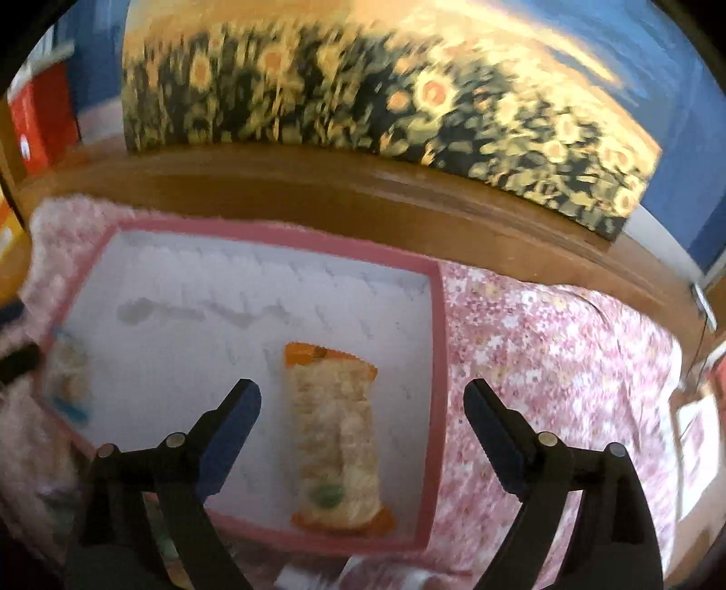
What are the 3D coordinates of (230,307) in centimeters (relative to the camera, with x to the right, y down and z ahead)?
(-9.0, 0.2, 17.4)

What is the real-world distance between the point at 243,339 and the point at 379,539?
14.3 centimetres

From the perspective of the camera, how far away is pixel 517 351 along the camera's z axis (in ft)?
0.595

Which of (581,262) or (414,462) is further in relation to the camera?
(581,262)

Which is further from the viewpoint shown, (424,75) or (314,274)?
(314,274)

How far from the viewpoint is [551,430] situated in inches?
5.95

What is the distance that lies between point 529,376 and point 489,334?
0.045m

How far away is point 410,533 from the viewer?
0.113 m

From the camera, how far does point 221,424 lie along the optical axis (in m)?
0.073

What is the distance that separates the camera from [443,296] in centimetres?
18.0

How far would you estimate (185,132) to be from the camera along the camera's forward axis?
0.158 meters

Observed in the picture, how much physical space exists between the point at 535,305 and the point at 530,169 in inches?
3.98

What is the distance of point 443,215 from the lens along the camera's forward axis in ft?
0.539

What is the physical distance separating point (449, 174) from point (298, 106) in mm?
113

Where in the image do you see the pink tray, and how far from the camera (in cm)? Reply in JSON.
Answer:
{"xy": [436, 363], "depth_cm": 16.6}

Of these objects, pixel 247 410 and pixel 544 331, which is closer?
pixel 247 410

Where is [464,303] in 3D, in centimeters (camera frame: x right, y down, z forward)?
(6.8, 0.0, 18.1)

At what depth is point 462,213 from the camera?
0.535ft
